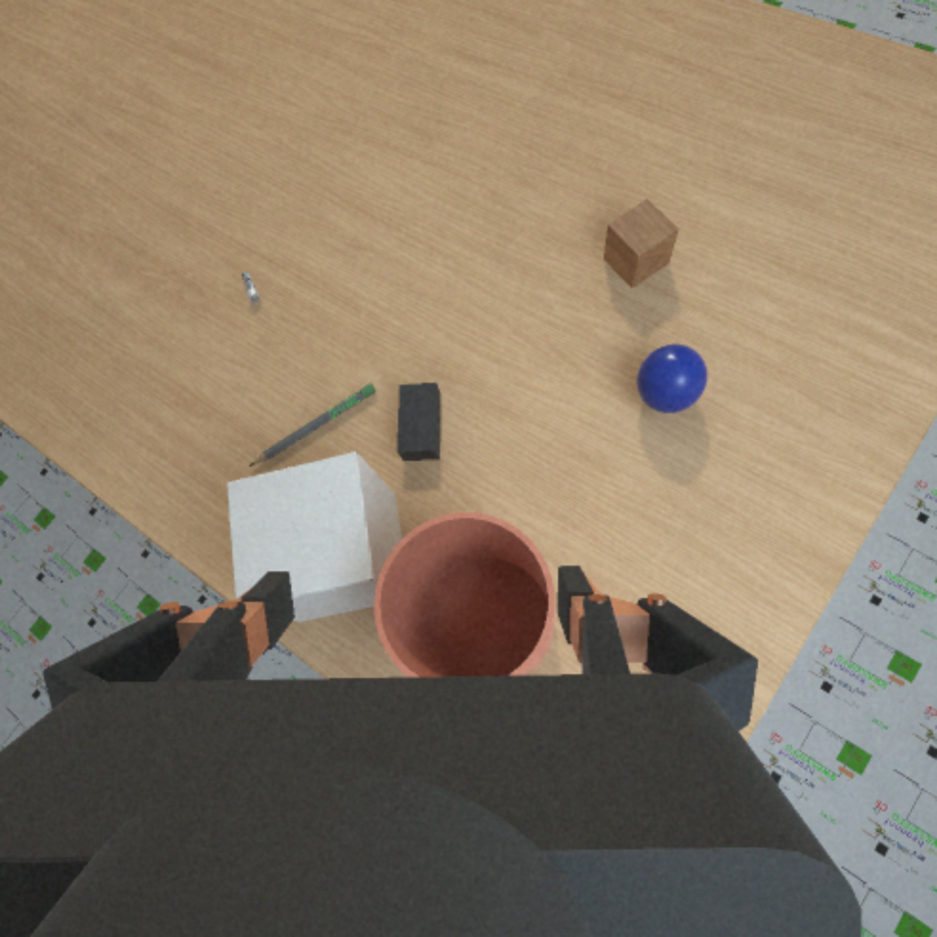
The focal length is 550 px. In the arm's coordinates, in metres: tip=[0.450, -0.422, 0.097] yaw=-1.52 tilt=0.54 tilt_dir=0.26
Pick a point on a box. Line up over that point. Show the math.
Box: at (315, 532)
Spot straight below the gripper: (490, 630)
Error right in the picture ≈ -0.086 m
Error up in the picture ≈ 0.049 m
Picture right, in the arm's axes = (cos(yaw), sin(yaw)) = (cos(-1.52), sin(-1.52)) = (0.051, -0.999)
Picture up, in the arm's axes = (-sin(yaw), cos(yaw)) = (0.999, 0.051)
Move = error right × picture right + error up × picture up = -0.086 × (0.051, -0.999) + 0.049 × (0.999, 0.051) = (0.045, 0.088) m
Target = tip + move = (0.450, -0.422) + (0.045, 0.088) = (0.495, -0.334) m
Length of the move = √(0.045² + 0.088²) = 0.099 m
Lined up already (within 0.02 m)? 0.099 ≥ 0.02, so no
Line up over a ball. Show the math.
Ball: at (671, 378)
Spot straight below the gripper: (490, 630)
Error right in the picture ≈ 0.117 m
Error up in the picture ≈ 0.144 m
Picture right, in the arm's axes = (cos(yaw), sin(yaw)) = (cos(-1.52), sin(-1.52)) = (0.051, -0.999)
Picture up, in the arm's axes = (-sin(yaw), cos(yaw)) = (0.999, 0.051)
Move = error right × picture right + error up × picture up = 0.117 × (0.051, -0.999) + 0.144 × (0.999, 0.051) = (0.150, -0.110) m
Target = tip + move = (0.450, -0.422) + (0.150, -0.110) = (0.600, -0.532) m
Length of the move = √(0.150² + (-0.110)²) = 0.186 m
Lined up already (within 0.02 m)? 0.186 ≥ 0.02, so no
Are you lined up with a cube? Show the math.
Cube: at (640, 242)
Spot straight below the gripper: (490, 630)
Error right in the picture ≈ 0.111 m
Error up in the picture ≈ 0.249 m
Picture right, in the arm's axes = (cos(yaw), sin(yaw)) = (cos(-1.52), sin(-1.52)) = (0.051, -0.999)
Picture up, in the arm's axes = (-sin(yaw), cos(yaw)) = (0.999, 0.051)
Move = error right × picture right + error up × picture up = 0.111 × (0.051, -0.999) + 0.249 × (0.999, 0.051) = (0.254, -0.098) m
Target = tip + move = (0.450, -0.422) + (0.254, -0.098) = (0.704, -0.520) m
Length of the move = √(0.254² + (-0.098)²) = 0.272 m
Lined up (within 0.02 m)? 0.272 ≥ 0.02, so no
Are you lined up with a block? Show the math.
Block: at (419, 421)
Spot straight below the gripper: (490, 630)
Error right in the picture ≈ -0.043 m
Error up in the picture ≈ 0.140 m
Picture right, in the arm's axes = (cos(yaw), sin(yaw)) = (cos(-1.52), sin(-1.52)) = (0.051, -0.999)
Picture up, in the arm's axes = (-sin(yaw), cos(yaw)) = (0.999, 0.051)
Move = error right × picture right + error up × picture up = -0.043 × (0.051, -0.999) + 0.140 × (0.999, 0.051) = (0.138, 0.050) m
Target = tip + move = (0.450, -0.422) + (0.138, 0.050) = (0.588, -0.372) m
Length of the move = √(0.138² + 0.050²) = 0.147 m
Lined up (within 0.02 m)? 0.147 ≥ 0.02, so no
